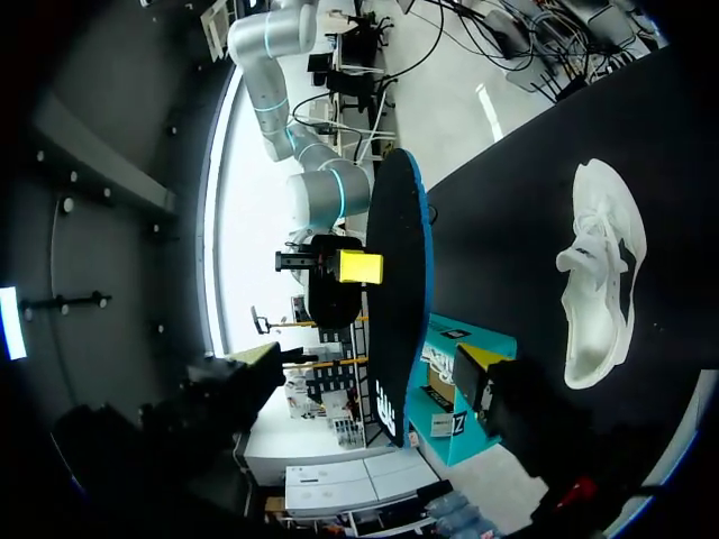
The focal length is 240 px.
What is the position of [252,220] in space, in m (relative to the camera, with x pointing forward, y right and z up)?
(2.975, -1.558, 0.600)

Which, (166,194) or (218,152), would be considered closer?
(166,194)

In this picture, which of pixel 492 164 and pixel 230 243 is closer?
pixel 492 164

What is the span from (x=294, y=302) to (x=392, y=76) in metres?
3.305

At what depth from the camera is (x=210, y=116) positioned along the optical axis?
264.1cm

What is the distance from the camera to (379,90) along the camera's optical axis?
287.4cm

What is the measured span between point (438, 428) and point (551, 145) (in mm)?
687

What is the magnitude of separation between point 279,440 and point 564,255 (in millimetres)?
4183

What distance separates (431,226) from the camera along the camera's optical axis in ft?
2.393

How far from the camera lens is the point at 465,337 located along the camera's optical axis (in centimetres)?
45.8

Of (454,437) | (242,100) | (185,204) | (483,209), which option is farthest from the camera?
(242,100)

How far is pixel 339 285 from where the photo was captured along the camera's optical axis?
0.871 feet

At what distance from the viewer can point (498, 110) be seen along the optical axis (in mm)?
1104

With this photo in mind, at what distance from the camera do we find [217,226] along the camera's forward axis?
287.6cm

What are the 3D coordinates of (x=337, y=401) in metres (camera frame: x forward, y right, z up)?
(2.816, -0.372, -1.868)

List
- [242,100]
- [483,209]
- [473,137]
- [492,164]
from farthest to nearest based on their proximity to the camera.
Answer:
1. [242,100]
2. [473,137]
3. [483,209]
4. [492,164]

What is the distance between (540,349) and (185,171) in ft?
12.930

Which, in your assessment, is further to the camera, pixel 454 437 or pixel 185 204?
pixel 185 204

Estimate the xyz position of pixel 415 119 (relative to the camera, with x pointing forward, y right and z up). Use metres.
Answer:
(2.214, 0.551, 1.588)

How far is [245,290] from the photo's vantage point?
2917 millimetres

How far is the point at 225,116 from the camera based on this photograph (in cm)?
274.3

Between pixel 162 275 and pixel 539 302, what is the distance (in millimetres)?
3654

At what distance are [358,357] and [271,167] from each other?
113.64 inches
